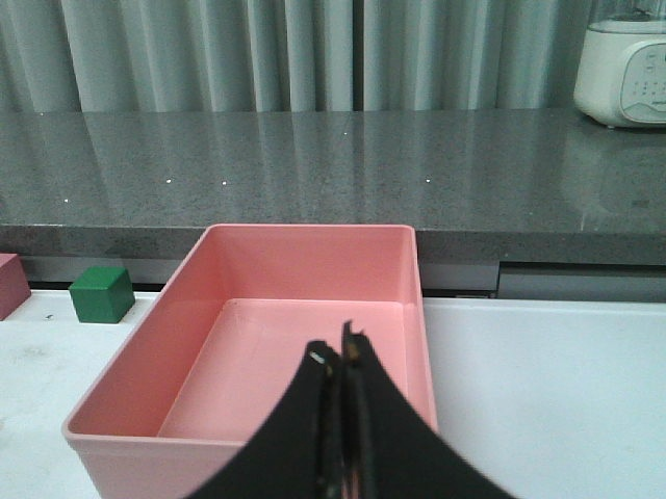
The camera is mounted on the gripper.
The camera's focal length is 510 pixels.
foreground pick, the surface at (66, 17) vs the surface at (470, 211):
The surface at (470, 211)
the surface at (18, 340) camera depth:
59 centimeters
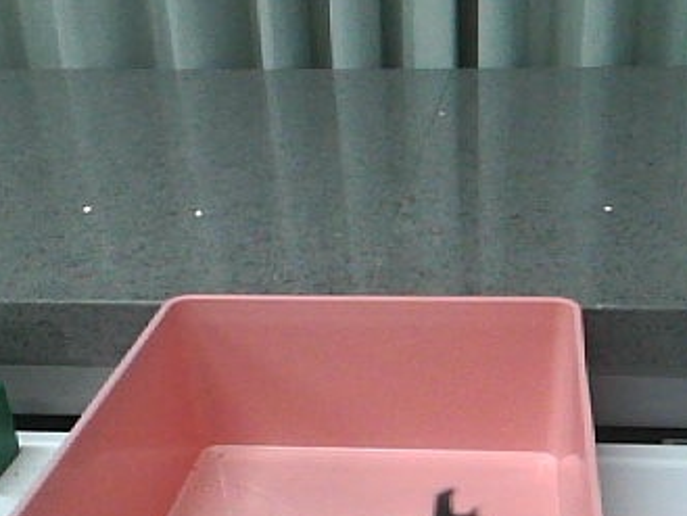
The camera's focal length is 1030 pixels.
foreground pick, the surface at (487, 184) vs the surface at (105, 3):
The surface at (487, 184)
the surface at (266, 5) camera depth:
121 centimeters
